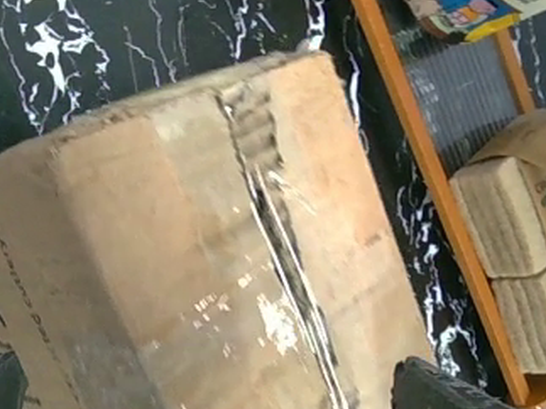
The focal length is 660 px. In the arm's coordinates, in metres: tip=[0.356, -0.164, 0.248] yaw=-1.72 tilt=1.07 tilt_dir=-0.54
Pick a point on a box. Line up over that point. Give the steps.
Box: at (181, 257)
Spot straight below the gripper: (146, 366)
Error right in the picture ~ 0.007 m
Error up in the picture ~ 0.028 m
Picture right, in the arm's axes = (cos(yaw), sin(yaw)) = (cos(-1.72), sin(-1.72)) = (-0.149, -0.989)
Picture up, in the arm's axes = (-sin(yaw), cos(yaw)) = (0.989, -0.149)
Move = error right * picture right + error up * picture up = 0.007 * (-0.149, -0.989) + 0.028 * (0.989, -0.149) = (0.027, -0.011) m
Target = tip + move = (0.356, -0.164) + (0.027, -0.011) = (0.383, -0.175) m
Distance to move = sqrt(0.027**2 + (-0.011)**2) = 0.029 m
Lined up to begin with (within 0.02 m)? 0.029 >= 0.02, so no
